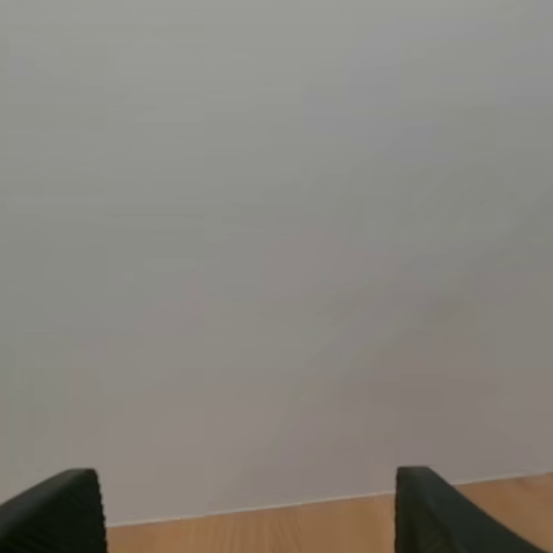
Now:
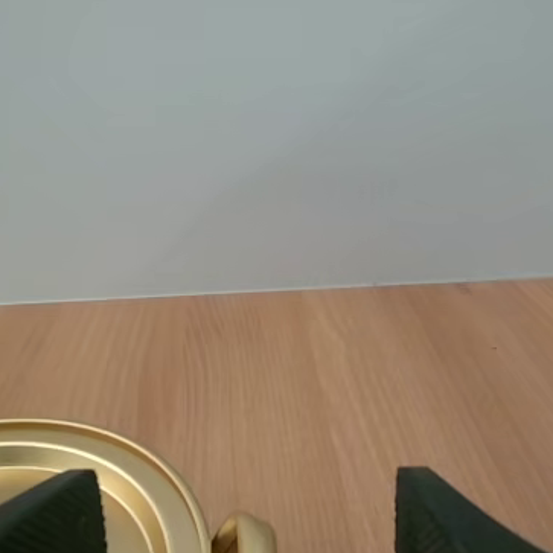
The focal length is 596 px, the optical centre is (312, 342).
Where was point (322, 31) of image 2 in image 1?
[373, 288]
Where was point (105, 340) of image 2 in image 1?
out of view
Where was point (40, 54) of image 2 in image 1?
[144, 330]
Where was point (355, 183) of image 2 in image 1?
[413, 402]
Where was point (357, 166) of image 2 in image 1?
[413, 388]
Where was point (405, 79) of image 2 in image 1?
[449, 316]
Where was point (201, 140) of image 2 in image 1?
[277, 381]
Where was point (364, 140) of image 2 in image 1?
[418, 367]
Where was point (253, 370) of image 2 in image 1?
out of view
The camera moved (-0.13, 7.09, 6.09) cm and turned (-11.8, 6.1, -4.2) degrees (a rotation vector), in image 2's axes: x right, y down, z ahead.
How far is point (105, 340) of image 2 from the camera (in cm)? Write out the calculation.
Match in image 1: out of view, so can't triangulate
Estimated depth ≈ 43.0 cm
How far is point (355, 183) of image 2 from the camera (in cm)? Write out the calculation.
Match in image 1: (413, 402)
Lens distortion: small
Corrected for the turn = (413, 402) rotated by (11.8, -6.1, 4.2) degrees = (348, 284)
Disparity in y = 284 - 183 = 101 px
Pixels from centre = 284 - 342 = -58 px
Depth = (focal length * move down - pixels from centre * move ahead) / disparity = (596 * 7.09 - (-58) * 6.09) / 101 = (4225.64 - (-353.22)) / 101 = 4578.86 / 101 = 45.3 cm
